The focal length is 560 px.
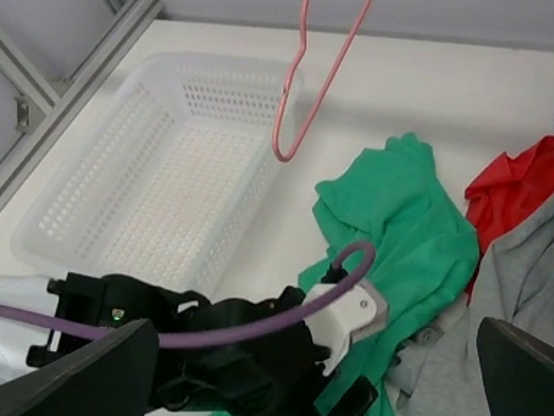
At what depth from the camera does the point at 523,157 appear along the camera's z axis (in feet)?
2.064

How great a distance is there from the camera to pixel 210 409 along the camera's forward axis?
387mm

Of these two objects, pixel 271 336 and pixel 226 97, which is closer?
pixel 271 336

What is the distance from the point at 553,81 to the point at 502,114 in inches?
3.26

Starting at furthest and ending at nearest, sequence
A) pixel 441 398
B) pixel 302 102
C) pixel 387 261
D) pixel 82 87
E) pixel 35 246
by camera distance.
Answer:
pixel 82 87 → pixel 302 102 → pixel 35 246 → pixel 387 261 → pixel 441 398

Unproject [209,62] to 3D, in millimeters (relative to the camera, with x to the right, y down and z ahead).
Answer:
(-89, -193, 784)

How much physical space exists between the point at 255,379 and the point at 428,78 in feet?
1.891

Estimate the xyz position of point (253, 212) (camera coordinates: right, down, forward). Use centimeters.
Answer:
(-2.8, 0.7, 70.6)

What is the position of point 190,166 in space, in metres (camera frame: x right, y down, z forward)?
(-0.120, -0.057, 0.813)

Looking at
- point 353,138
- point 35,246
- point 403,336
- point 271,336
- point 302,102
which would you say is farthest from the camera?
point 302,102

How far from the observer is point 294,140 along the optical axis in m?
0.786

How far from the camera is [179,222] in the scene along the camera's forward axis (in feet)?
2.481

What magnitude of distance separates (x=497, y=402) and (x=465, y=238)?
450mm

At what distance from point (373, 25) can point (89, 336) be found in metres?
0.724

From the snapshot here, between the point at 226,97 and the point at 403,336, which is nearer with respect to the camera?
the point at 403,336

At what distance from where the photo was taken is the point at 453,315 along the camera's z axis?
21.82 inches

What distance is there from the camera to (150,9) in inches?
42.36

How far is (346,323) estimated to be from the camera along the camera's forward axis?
1.312 ft

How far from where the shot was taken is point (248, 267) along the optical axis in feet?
2.249

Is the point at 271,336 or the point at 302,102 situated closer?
the point at 271,336

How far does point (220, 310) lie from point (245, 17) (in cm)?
77.1

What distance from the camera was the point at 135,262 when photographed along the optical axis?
737mm

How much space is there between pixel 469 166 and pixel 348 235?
175 mm
